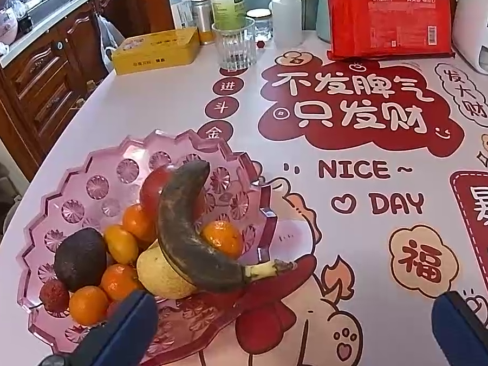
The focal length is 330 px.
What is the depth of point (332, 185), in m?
0.408
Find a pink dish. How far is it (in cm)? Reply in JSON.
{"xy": [92, 194], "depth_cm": 34.8}
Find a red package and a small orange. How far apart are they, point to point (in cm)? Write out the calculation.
Red package: at (375, 20), depth: about 55.6 cm
Small orange: at (219, 233), depth: about 27.7 cm
Gap in the image plane: about 43.4 cm
Depth gap = 55.6 - 27.7 = 27.9 cm
Straight-line distance = sqrt(gap in the image plane^2 + depth gap^2) = sqrt(43.4^2 + 27.9^2) = 51.6 cm
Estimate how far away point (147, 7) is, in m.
0.666
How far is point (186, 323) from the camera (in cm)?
26.4
